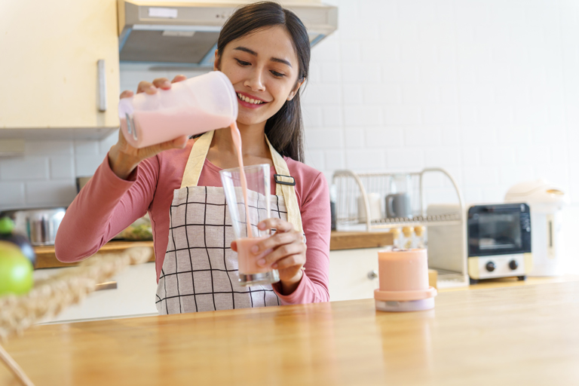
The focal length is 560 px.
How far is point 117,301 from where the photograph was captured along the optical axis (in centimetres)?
184

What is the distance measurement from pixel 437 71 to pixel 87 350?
2643 mm

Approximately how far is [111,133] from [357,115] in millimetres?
1210

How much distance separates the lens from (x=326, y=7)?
2234mm

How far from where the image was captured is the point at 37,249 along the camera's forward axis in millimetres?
1946

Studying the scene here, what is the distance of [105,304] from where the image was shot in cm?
183

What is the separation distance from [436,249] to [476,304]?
179 centimetres

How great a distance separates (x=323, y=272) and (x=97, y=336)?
0.58 meters

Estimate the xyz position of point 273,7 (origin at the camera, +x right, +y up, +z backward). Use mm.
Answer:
(-38, 433, -1302)

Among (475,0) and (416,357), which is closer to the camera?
(416,357)

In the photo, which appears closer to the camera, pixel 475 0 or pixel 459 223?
pixel 459 223

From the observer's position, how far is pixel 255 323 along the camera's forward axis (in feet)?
2.61

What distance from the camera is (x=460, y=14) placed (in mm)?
2996

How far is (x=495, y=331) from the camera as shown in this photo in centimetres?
71

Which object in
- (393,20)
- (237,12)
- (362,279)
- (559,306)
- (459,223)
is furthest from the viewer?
(393,20)

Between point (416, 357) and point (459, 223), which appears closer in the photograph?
point (416, 357)

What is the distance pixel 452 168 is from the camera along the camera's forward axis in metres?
2.98

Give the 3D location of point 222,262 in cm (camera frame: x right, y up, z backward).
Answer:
(-14, -15, -118)

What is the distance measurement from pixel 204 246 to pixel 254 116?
0.30m

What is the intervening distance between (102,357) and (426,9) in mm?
2738

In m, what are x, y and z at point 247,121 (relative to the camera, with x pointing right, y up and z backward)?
(-0.09, 0.16, -1.23)

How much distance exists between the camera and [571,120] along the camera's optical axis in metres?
3.17

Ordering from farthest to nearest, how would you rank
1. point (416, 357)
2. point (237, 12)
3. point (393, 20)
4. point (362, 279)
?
1. point (393, 20)
2. point (362, 279)
3. point (237, 12)
4. point (416, 357)
